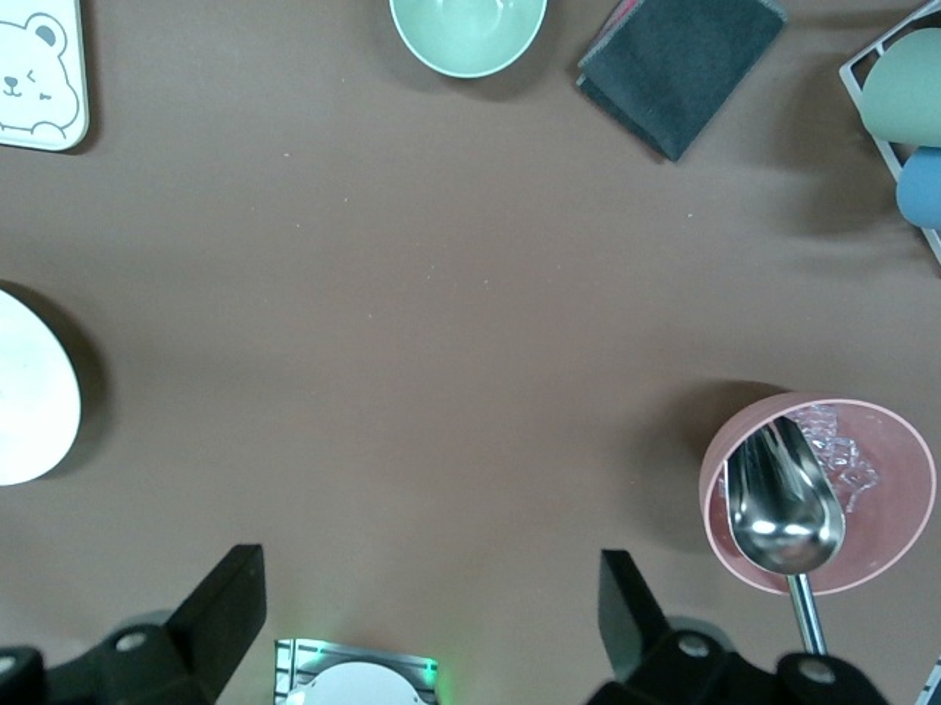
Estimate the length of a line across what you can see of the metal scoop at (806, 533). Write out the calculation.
True span ≈ 9.0 cm
Endpoints: (751, 561), (843, 515)
Span in pixels = √((843 − 751)² + (561 − 515)²) = 103 px
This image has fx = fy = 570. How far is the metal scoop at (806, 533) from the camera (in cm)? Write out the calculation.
Distance from the camera = focal length × true span / span in pixels = 570 × 9.0 / 103 = 49.8 cm
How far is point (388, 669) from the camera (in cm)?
68.1
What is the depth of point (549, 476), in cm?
60.6
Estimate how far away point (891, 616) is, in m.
0.640
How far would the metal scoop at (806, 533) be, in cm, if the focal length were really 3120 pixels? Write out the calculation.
Distance from the camera = focal length × true span / span in pixels = 3120 × 9.0 / 103 = 272.6 cm
